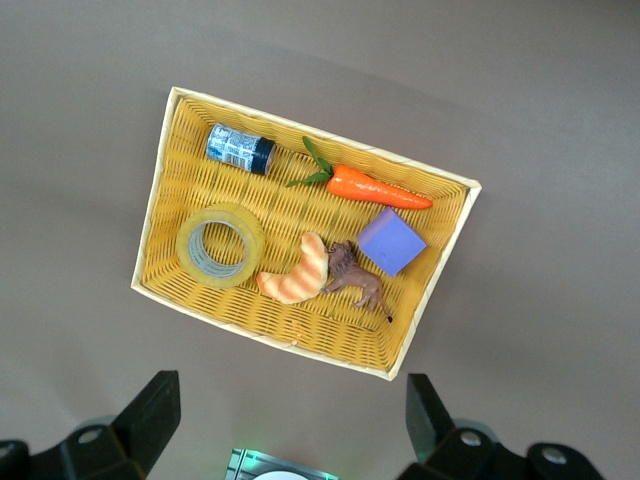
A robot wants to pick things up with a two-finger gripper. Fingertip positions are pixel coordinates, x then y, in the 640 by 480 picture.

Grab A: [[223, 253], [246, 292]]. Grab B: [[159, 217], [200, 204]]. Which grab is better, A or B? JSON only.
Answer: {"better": "A", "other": "finger_hits_object"}

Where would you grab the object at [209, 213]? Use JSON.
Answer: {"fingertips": [[235, 256], [254, 279]]}

